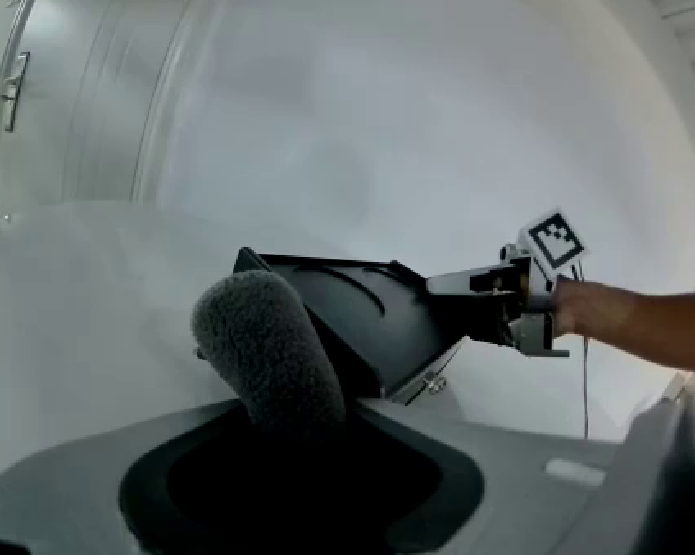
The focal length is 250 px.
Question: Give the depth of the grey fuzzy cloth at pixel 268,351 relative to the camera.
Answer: Around 8.6 centimetres

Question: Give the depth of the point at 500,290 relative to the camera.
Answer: Around 28.0 centimetres

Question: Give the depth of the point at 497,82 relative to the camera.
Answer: Around 52.9 centimetres

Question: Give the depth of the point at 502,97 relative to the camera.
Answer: Around 54.4 centimetres

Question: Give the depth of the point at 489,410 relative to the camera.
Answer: Around 33.7 centimetres

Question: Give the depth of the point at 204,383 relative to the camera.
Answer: Around 15.4 centimetres

